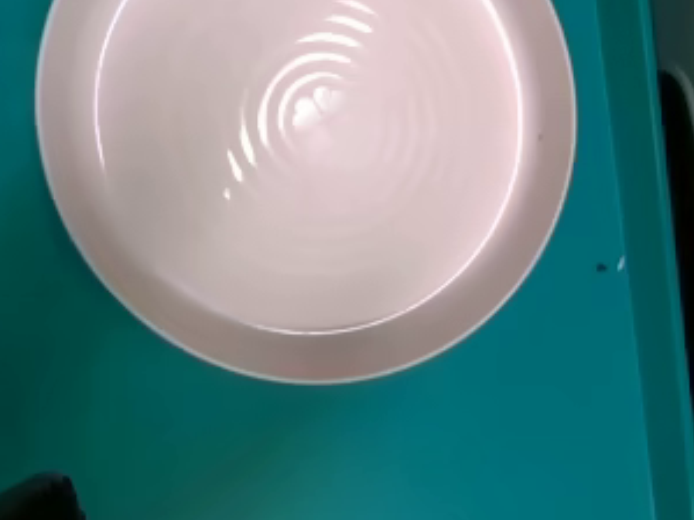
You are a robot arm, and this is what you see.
Q1. What depth does the camera see the point at <386, 228> at? In millimeters, please.
A1. 289 mm

Q2. What depth would a depth sensor at the camera report for the point at <655, 423>? In millimeters, please.
A2. 322 mm

Q3. Taking the point at <47, 59> as the closer one, how much farther is the point at <349, 59>? In millimeters, please.
A3. 38 mm

